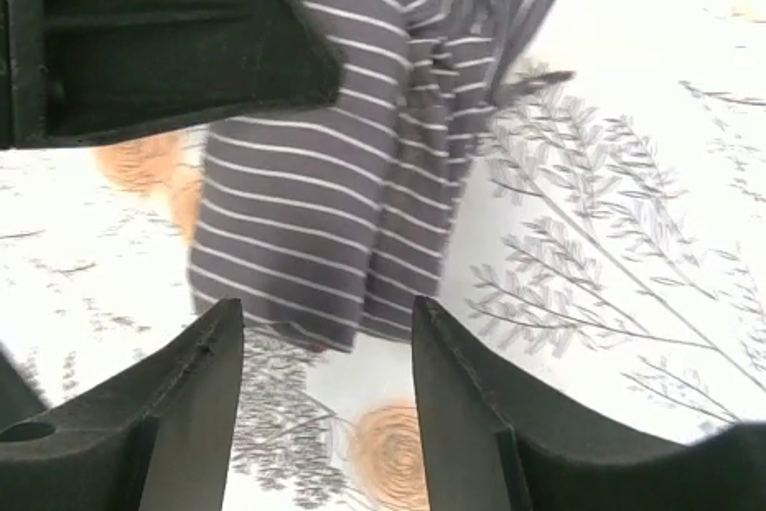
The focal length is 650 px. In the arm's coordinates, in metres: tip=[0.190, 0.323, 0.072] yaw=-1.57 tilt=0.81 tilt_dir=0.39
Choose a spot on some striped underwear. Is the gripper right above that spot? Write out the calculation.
Striped underwear: at (326, 215)
Going straight down, the gripper lands at: (368, 288)
Offset right in the image ≈ -0.010 m
Offset up in the image ≈ 0.020 m
Image right, in the arm's axes = (cos(yaw), sin(yaw)) = (cos(-1.57), sin(-1.57)) = (0.001, -1.000)
Image up, in the arm's axes = (-sin(yaw), cos(yaw)) = (1.000, 0.001)
Move = offset right × image right + offset up × image up = -0.010 × (0.001, -1.000) + 0.020 × (1.000, 0.001) = (0.020, 0.010) m
Goal = tip + move = (0.190, 0.323) + (0.020, 0.010) = (0.210, 0.333) m
Distance to move = √(0.020² + 0.010²) = 0.022 m
Lined up (within 0.02 m)? 0.022 ≥ 0.02, so no
